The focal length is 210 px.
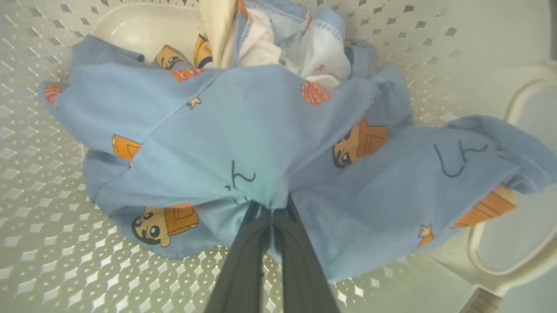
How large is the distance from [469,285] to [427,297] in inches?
0.85

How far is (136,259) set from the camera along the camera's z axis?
0.14m

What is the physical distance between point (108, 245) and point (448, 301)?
21.3 cm

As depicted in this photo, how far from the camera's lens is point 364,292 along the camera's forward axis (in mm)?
133

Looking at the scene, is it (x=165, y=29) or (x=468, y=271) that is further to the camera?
(x=165, y=29)

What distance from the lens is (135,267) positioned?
13.9cm

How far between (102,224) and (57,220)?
0.03m

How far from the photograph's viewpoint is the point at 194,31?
0.532 feet

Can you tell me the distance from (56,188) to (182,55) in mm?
132

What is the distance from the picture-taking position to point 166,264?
147 millimetres

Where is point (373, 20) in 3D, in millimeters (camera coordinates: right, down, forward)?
(62, -87, 135)

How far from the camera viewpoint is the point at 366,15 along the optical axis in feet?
0.44

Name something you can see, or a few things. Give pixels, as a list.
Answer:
- cream perforated basket [39, 225]

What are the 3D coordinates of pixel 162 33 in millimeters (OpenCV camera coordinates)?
(-90, -93, 159)

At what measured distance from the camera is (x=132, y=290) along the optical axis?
0.13 metres

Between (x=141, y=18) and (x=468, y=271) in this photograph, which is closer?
(x=468, y=271)

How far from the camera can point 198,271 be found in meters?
0.15
